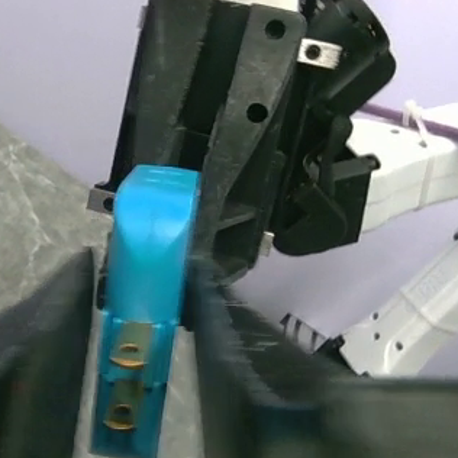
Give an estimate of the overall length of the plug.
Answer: 6.6 cm
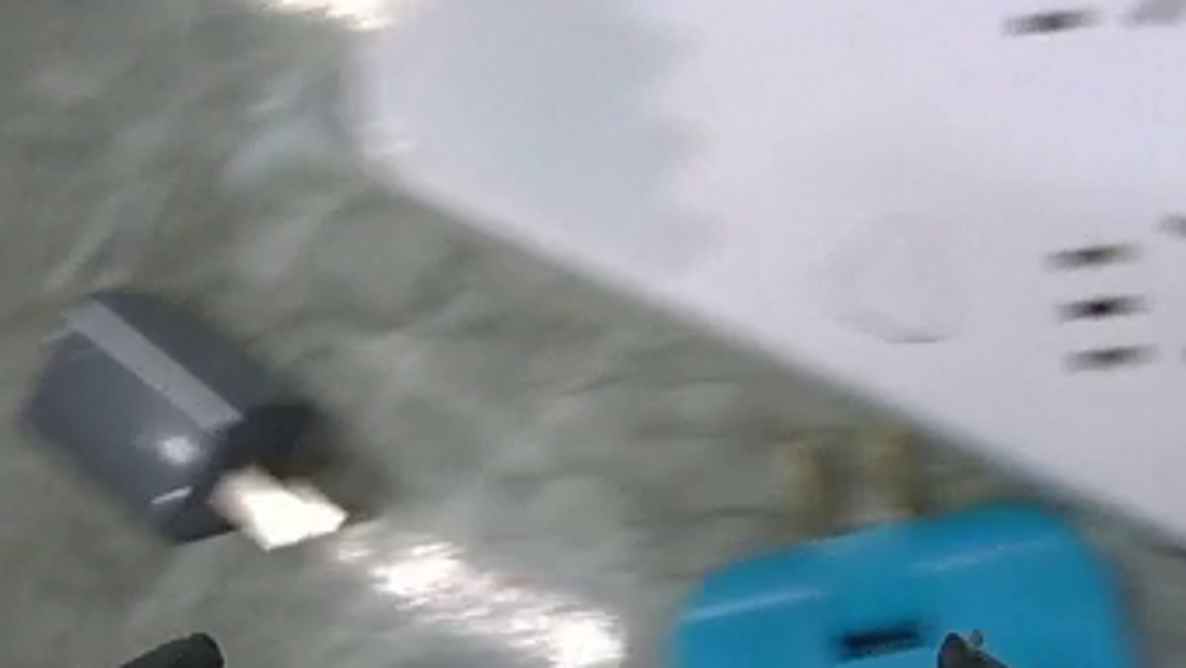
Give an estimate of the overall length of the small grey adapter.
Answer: 5.2 cm
